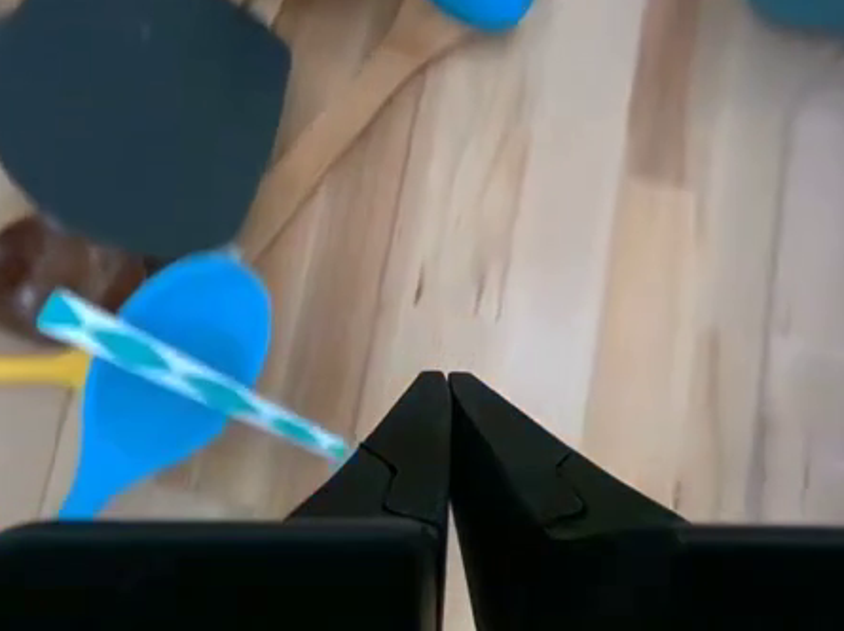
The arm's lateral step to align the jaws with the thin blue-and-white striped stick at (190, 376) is 0.08 m left.
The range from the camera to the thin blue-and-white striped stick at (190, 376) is 0.22 m.
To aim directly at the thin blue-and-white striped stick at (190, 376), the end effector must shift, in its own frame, down.
